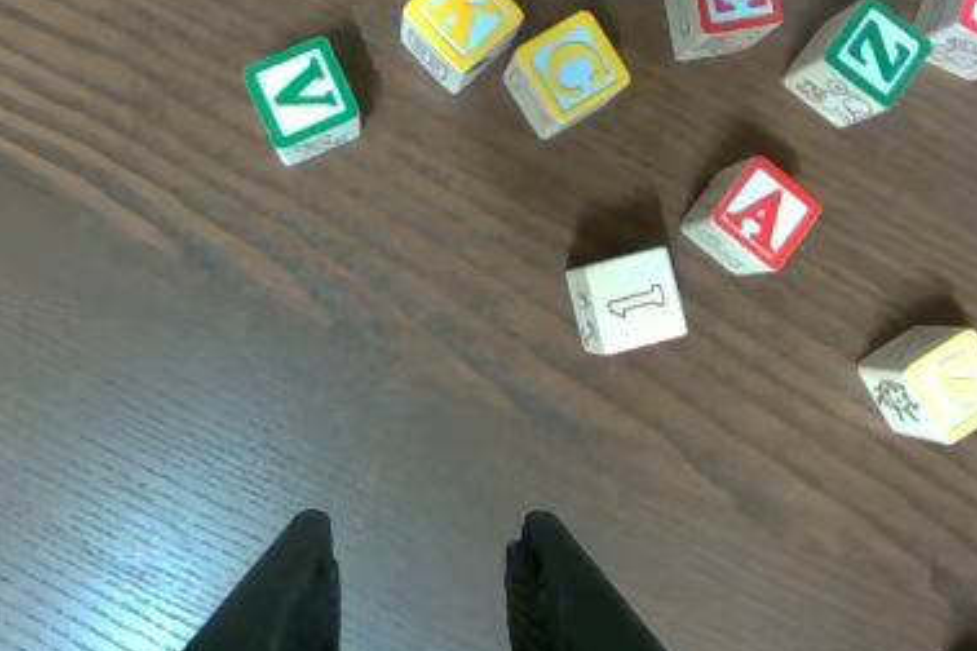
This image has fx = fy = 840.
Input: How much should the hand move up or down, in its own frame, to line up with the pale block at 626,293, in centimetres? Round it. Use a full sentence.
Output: The up/down move of the end effector in its own frame that lines it up with the pale block at 626,293 is 6 cm down.
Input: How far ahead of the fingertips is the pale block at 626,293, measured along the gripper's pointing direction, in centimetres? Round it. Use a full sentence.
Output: The axial distance from the jaws to the pale block at 626,293 is 17 cm.
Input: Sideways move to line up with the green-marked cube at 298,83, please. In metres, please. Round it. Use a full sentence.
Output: The TCP must translate sideways to align with the green-marked cube at 298,83, by 0.04 m left.
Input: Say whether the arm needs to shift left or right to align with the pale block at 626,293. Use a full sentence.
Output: Aligning the TCP with the pale block at 626,293 requires a shift to the right.
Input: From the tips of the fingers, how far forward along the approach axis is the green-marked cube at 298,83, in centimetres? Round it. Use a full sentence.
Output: The forward distance from the fingertips along the gripper's axis to the green-marked cube at 298,83 is 20 cm.
